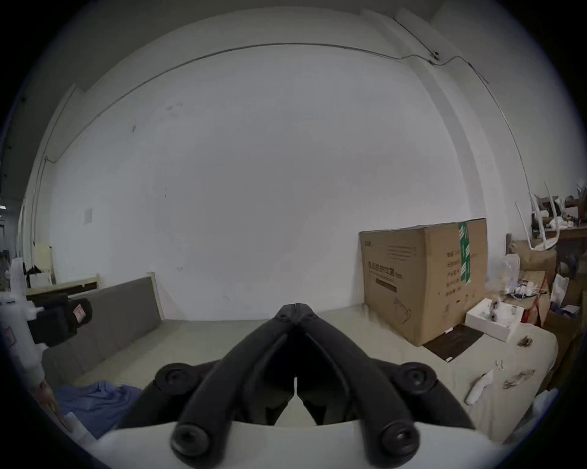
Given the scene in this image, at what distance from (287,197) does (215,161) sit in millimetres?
582

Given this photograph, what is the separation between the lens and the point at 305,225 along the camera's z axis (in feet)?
3.585

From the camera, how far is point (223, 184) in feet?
3.527

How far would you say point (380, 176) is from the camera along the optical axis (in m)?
1.115

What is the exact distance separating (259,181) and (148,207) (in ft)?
3.010

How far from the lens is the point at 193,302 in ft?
3.394

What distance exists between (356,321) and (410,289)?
383 millimetres

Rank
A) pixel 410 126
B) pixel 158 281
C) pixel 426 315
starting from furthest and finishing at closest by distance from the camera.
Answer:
pixel 410 126, pixel 158 281, pixel 426 315

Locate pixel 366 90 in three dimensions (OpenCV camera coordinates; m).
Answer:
(0.657, -1.300, 1.116)

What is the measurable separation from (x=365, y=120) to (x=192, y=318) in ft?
6.606

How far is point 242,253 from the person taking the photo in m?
1.068

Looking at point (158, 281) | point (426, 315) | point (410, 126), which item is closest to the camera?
point (426, 315)

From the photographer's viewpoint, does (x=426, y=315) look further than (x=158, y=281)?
No

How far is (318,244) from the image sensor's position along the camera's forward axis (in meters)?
1.094

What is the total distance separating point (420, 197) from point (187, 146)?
73.71 inches

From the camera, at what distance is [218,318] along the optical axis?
1.040 metres

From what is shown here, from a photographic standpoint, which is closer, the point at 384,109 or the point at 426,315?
the point at 426,315

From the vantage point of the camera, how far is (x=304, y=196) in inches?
43.15

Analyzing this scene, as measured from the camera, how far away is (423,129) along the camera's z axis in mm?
1123

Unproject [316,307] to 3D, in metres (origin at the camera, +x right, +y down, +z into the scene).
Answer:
(0.151, 0.480, 1.080)

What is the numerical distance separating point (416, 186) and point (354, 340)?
1206mm

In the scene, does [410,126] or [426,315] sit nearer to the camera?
[426,315]

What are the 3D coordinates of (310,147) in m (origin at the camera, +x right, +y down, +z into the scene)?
(0.120, -0.606, 1.104)
